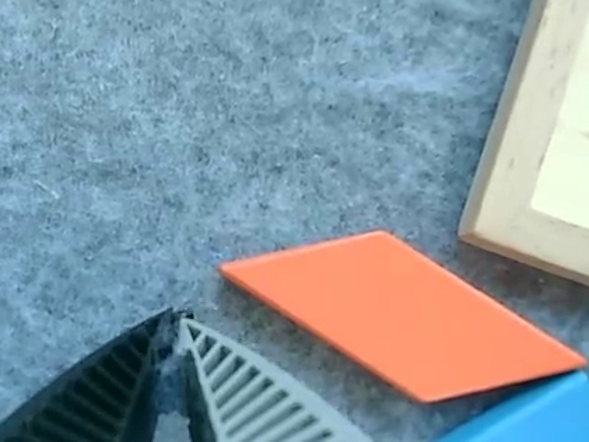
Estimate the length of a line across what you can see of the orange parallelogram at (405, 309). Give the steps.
Physical size ≈ 2.4 cm
Edges: (368, 368), (435, 263)
Apparent size = √((435 − 368)² + (368 − 263)²) = 125 px
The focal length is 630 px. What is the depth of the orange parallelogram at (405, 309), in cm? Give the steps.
Distance = focal length × physical size ÷ apparent size = 630 × 2.4 ÷ 125 = 12.1 cm
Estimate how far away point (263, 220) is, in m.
0.134
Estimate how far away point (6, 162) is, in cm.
13.4
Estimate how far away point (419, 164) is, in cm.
13.5
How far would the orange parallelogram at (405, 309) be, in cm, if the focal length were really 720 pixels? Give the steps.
Distance = focal length × physical size ÷ apparent size = 720 × 2.4 ÷ 125 = 13.8 cm
